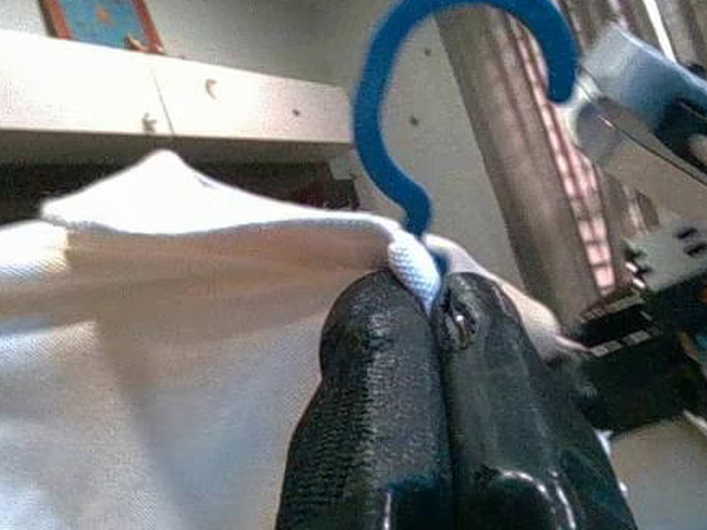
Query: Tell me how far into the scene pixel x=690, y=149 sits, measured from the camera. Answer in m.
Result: 0.137m.
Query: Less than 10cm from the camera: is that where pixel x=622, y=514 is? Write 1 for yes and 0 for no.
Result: 1
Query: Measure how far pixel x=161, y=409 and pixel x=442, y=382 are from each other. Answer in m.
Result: 0.069m.
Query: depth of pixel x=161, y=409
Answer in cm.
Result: 12.1cm.
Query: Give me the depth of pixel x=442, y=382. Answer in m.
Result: 0.070m.
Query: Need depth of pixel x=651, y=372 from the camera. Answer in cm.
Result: 14.8cm.
